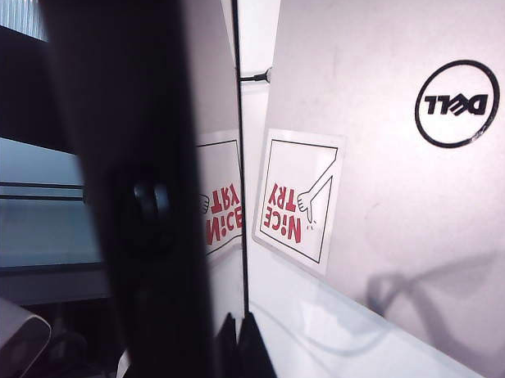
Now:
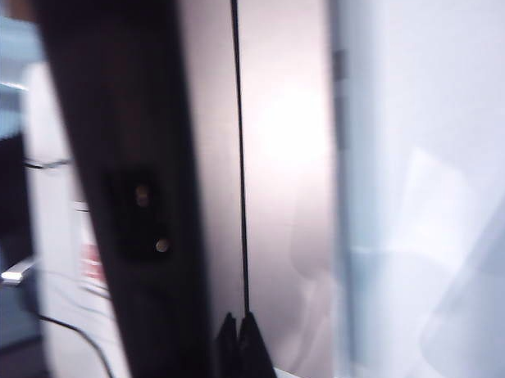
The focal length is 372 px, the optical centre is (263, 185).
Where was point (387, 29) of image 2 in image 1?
out of view
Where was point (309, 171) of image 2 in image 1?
out of view
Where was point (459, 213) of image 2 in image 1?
out of view
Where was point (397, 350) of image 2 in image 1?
out of view
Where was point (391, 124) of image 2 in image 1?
out of view
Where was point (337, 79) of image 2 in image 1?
out of view
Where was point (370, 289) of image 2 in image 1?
out of view
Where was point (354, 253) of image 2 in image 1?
out of view
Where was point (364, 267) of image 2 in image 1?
out of view
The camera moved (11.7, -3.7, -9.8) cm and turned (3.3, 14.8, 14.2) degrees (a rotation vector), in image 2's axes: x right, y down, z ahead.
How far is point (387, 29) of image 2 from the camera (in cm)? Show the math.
Match in image 1: out of view, so can't triangulate
Estimated depth ≈ 17.1 cm
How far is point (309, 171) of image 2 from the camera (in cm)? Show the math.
Match in image 1: out of view, so can't triangulate
Estimated depth ≈ 18.5 cm
